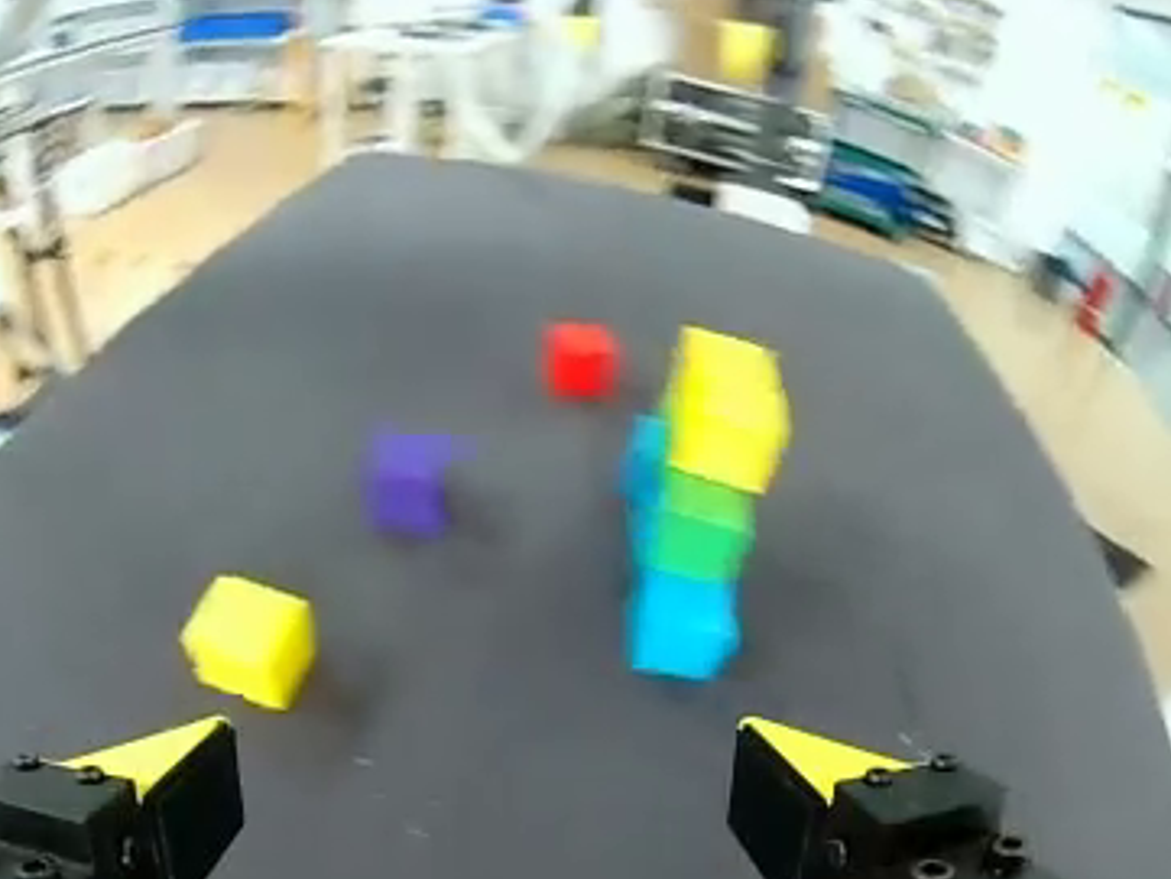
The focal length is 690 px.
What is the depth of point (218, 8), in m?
3.498
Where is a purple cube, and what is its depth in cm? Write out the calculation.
Position in the image: (407, 462)
Endpoints: (403, 532), (414, 432)
Size in pixels = √((414 − 403)² + (532 − 432)²) = 101 px
True size ≈ 4.3 cm
Depth = focal length × true size ÷ size in pixels = 690 × 4.3 ÷ 101 = 29.4 cm
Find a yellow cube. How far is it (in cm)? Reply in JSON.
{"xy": [248, 640], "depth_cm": 20.8}
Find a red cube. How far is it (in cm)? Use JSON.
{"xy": [579, 351], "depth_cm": 36.6}
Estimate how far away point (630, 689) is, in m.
0.247
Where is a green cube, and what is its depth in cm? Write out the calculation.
Position in the image: (702, 527)
Endpoints: (654, 516), (748, 543)
Size in pixels = √((748 − 654)² + (543 − 516)²) = 98 px
True size ≈ 3.6 cm
Depth = focal length × true size ÷ size in pixels = 690 × 3.6 ÷ 98 = 25.3 cm
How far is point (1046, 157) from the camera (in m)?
3.414
